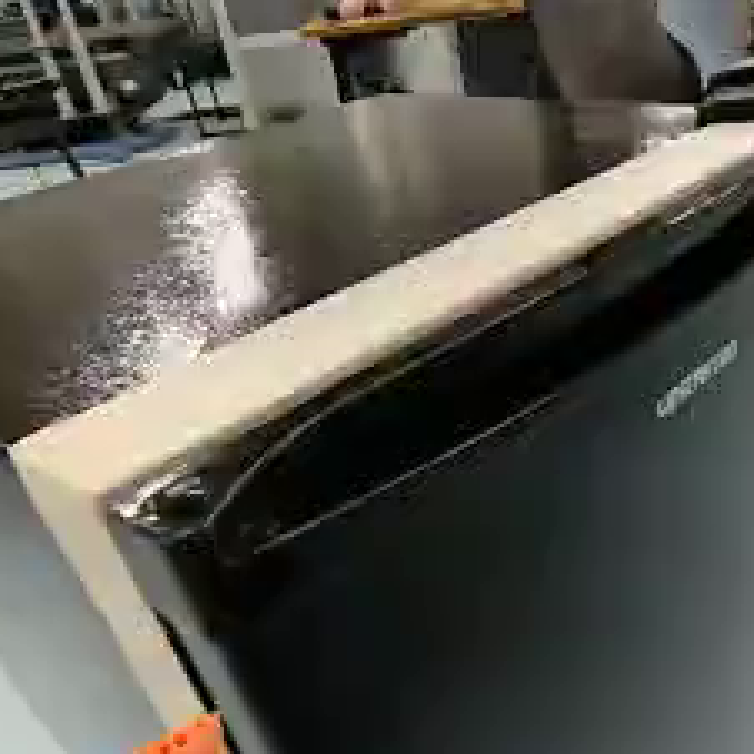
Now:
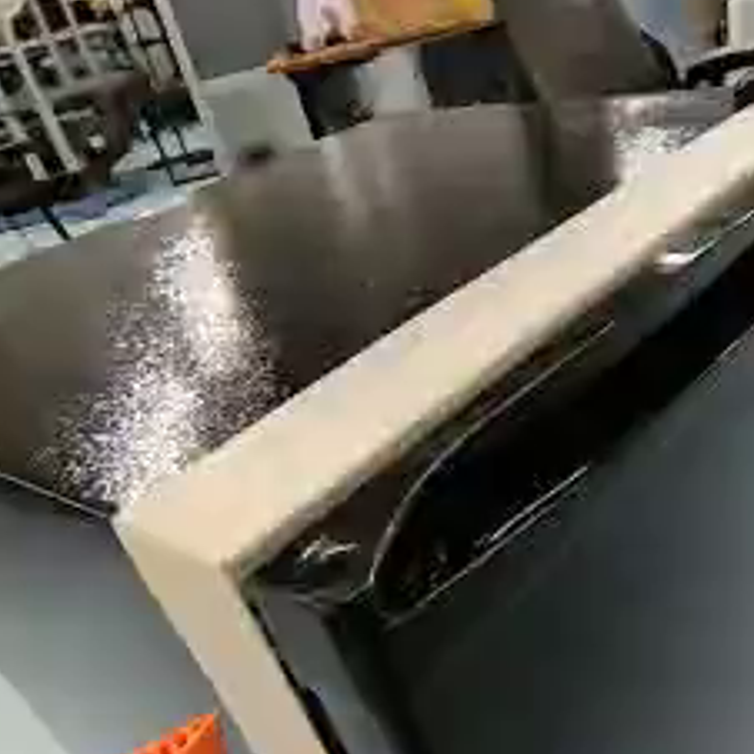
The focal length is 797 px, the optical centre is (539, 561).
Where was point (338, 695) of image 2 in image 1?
[188, 627]
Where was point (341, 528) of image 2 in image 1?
[202, 475]
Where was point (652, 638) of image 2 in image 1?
[525, 614]
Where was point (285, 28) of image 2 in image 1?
out of view
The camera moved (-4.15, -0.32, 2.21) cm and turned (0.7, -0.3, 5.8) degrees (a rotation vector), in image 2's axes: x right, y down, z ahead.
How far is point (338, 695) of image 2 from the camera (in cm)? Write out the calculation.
Match in image 1: (188, 627)
Lens distortion: small
With the camera's turn undone = (188, 627) rotated by (-0.7, 0.3, -5.8) degrees = (201, 672)
Parallax in x = 201 - 338 = -137 px
Pixels from centre = 201 - 539 = -338 px
Depth = (focal length * move right - pixels from centre * move ahead) / parallax = (797 * (-4.15) - (-338) * 2.21) / (-137) = (-3307.55 - (-746.98)) / (-137) = -2560.57 / (-137) = 18.7 cm
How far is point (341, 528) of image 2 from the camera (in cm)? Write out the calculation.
Match in image 1: (202, 475)
Lens distortion: small
With the camera's turn undone = (202, 475) rotated by (-0.7, 0.3, -5.8) degrees = (201, 519)
Parallax in x = 201 - 341 = -140 px
Pixels from centre = 201 - 539 = -338 px
Depth = (focal length * move right - pixels from centre * move ahead) / parallax = (797 * (-4.15) - (-338) * 2.21) / (-140) = (-3307.55 - (-746.98)) / (-140) = -2560.57 / (-140) = 18.3 cm
